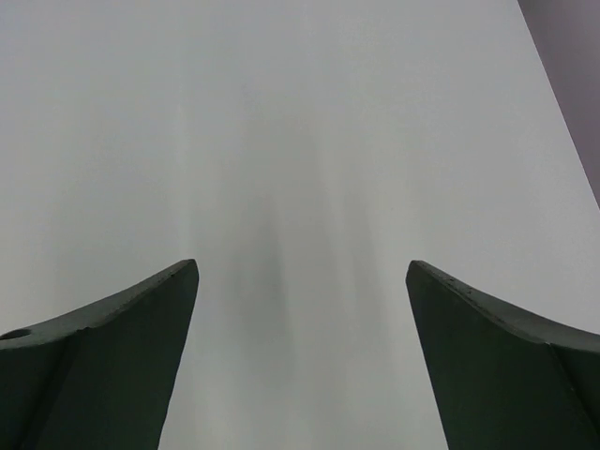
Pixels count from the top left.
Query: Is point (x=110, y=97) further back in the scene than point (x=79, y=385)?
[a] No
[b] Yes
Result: b
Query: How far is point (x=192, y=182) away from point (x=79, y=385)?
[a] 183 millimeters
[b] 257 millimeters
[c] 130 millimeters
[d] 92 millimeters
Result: b
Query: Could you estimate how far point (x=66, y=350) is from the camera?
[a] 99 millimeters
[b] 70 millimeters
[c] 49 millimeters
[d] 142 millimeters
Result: b
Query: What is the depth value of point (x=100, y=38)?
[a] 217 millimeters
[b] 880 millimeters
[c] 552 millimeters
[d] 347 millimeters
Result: d
